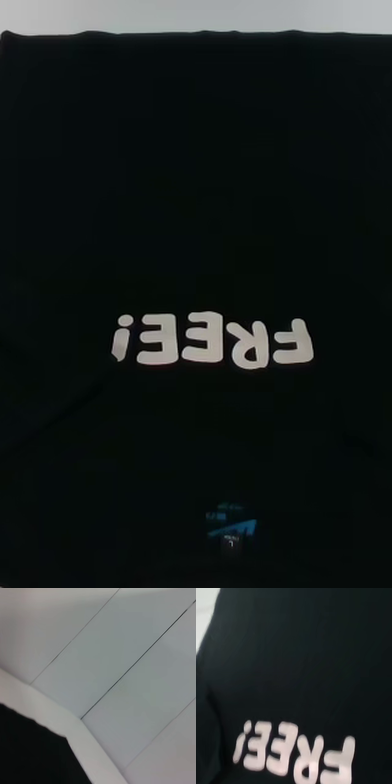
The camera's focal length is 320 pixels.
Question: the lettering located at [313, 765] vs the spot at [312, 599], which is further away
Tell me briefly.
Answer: I think the spot at [312, 599].

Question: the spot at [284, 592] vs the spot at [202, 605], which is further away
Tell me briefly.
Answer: I think the spot at [202, 605].

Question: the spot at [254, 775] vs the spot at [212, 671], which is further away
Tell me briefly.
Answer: I think the spot at [212, 671].

